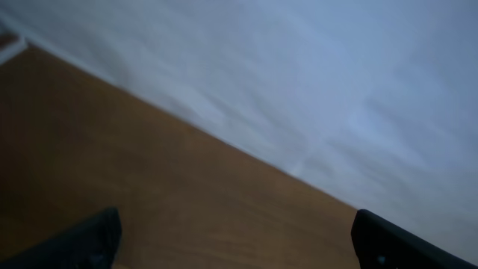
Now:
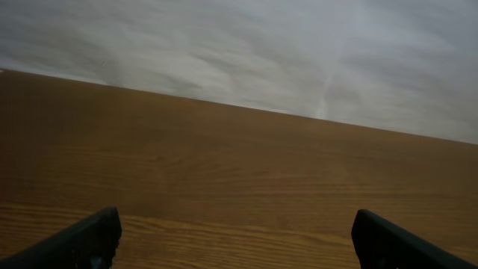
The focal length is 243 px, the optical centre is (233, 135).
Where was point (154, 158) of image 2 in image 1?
[126, 190]
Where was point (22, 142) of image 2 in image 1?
[21, 144]
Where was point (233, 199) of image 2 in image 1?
[173, 253]
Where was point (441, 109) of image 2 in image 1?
[400, 205]
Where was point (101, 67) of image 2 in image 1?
[113, 68]
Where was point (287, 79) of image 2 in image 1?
[275, 136]
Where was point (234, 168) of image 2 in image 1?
[188, 218]
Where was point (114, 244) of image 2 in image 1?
on the gripper
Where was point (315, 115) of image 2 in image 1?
[290, 171]
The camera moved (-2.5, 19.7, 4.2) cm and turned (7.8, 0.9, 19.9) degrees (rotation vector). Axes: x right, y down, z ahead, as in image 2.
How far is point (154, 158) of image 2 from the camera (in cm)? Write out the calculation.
Match in image 1: (126, 190)
Lens distortion: small
Without the rotation = (126, 190) rotated by (-7.8, -0.9, -19.9) degrees = (148, 262)
Shift in y = 262 − 158 = 104 px
Pixels from centre = 262 − 135 = 127 px
Depth = (focal length × move down − pixels from centre × move ahead) ÷ shift = (243 × 19.7 − 127 × 4.2) ÷ 104 = (4787.1 − 533.4) ÷ 104 = 4253.7 ÷ 104 = 40.9 cm
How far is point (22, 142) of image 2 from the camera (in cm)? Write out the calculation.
Match in image 1: (21, 144)
Lens distortion: small
Without the rotation = (21, 144) rotated by (-7.8, -0.9, -19.9) degrees = (29, 254)
Shift in y = 254 − 142 = 112 px
Pixels from centre = 254 − 135 = 119 px
Depth = (focal length × move down − pixels from centre × move ahead) ÷ shift = (243 × 19.7 − 119 × 4.2) ÷ 112 = (4787.1 − 499.8) ÷ 112 = 4287.3 ÷ 112 = 38.3 cm
